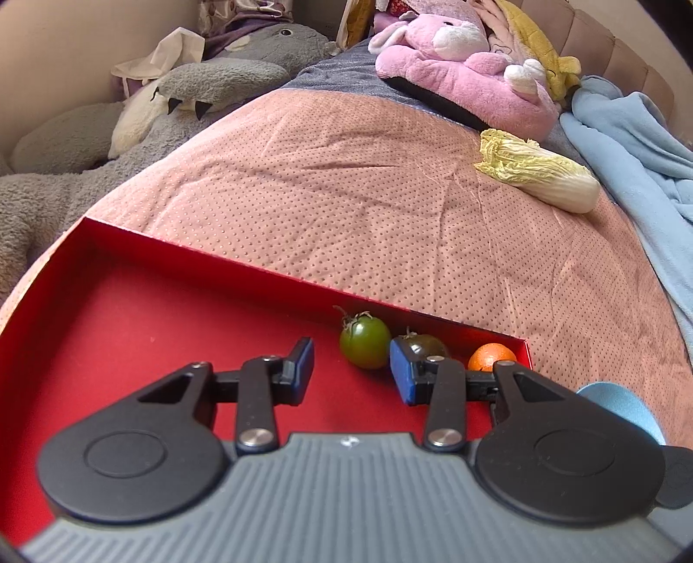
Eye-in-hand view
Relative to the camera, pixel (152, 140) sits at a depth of 596 mm.
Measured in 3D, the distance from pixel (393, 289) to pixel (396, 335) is 53 mm.
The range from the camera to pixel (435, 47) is 482 mm.
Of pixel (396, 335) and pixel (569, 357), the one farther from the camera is pixel (569, 357).
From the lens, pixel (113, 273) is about 181 mm away.
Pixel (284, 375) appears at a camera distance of 101 mm.
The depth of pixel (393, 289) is 247 mm.
